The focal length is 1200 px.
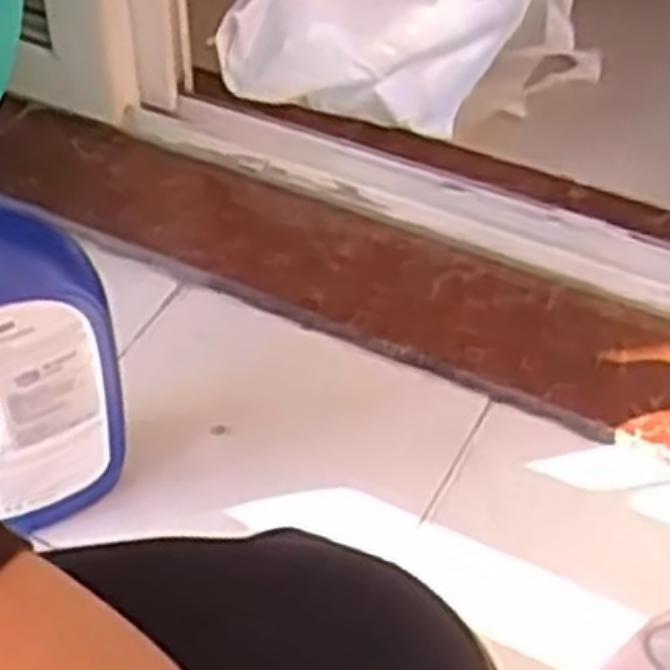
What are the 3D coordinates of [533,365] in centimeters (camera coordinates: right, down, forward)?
(16.6, 2.6, 101.6)

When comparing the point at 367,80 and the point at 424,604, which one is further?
the point at 367,80

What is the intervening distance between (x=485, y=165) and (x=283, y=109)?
0.215 meters

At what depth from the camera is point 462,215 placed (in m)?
1.111

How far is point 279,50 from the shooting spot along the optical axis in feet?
3.715

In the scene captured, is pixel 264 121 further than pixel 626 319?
Yes

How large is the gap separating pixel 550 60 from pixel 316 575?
100.9 centimetres

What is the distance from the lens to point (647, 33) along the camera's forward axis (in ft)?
3.986

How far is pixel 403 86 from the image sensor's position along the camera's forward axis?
43.51 inches

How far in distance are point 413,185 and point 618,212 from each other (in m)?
0.191

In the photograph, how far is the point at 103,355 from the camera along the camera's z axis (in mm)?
827

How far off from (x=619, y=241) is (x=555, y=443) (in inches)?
8.58

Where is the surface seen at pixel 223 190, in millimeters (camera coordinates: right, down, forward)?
(-113, -147, 1216)

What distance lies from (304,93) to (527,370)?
1.201ft

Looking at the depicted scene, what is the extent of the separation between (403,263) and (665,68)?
366 mm

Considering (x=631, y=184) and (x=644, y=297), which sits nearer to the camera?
(x=644, y=297)

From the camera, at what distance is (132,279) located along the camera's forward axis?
3.602 feet

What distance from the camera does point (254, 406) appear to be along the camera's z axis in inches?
39.06

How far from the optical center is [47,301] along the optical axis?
29.44 inches

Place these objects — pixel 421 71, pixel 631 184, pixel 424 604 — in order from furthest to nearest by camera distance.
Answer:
pixel 631 184
pixel 421 71
pixel 424 604

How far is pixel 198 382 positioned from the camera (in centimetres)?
101.0

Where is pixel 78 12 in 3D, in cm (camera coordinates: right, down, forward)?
(-25.0, -31.4, 116.2)

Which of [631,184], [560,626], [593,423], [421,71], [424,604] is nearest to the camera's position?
[424,604]
